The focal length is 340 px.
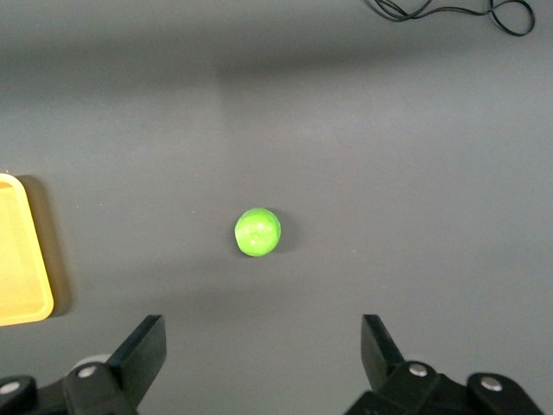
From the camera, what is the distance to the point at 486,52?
0.537 metres

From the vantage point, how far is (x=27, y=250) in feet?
1.946

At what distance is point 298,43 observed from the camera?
1.768 ft

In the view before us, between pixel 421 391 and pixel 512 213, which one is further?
pixel 512 213

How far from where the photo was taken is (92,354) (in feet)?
2.047

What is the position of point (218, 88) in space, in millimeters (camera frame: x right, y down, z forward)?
(-100, -198, 550)

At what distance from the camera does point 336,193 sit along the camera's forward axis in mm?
574

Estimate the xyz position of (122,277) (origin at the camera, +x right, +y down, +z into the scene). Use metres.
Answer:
(-0.283, 0.123, 0.601)

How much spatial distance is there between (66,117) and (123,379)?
58.0 centimetres

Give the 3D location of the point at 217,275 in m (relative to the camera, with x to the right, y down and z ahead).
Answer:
(-0.110, 0.119, 0.599)

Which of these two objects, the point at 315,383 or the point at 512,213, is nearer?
the point at 512,213

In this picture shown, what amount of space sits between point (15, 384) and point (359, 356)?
0.609m

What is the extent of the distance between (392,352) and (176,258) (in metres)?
0.528

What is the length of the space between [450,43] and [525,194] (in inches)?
11.23

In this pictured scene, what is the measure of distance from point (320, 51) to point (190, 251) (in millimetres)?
402

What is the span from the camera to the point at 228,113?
0.556m

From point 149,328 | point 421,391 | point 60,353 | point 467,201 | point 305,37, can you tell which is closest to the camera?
point 421,391

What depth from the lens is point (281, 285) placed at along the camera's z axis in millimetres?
600

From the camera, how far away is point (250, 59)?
543 millimetres

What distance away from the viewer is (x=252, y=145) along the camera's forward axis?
56.4 centimetres

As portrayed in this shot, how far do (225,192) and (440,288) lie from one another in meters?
0.418

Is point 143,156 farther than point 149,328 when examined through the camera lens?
Yes

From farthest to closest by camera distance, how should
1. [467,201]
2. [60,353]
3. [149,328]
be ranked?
[60,353], [467,201], [149,328]
